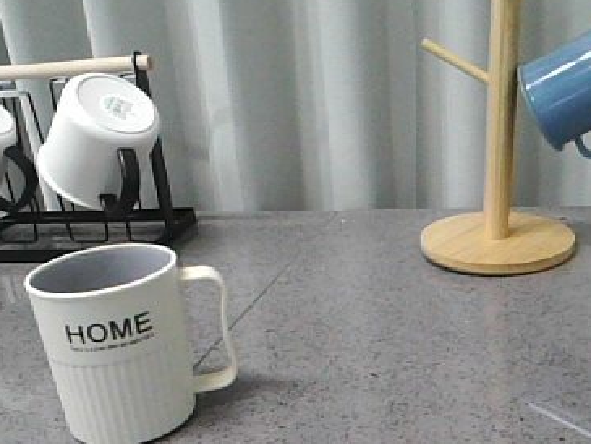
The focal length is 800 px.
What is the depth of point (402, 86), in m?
0.802
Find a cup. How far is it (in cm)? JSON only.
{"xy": [106, 303], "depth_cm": 41.0}
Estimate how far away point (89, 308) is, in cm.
40.9
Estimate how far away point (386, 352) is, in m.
0.527
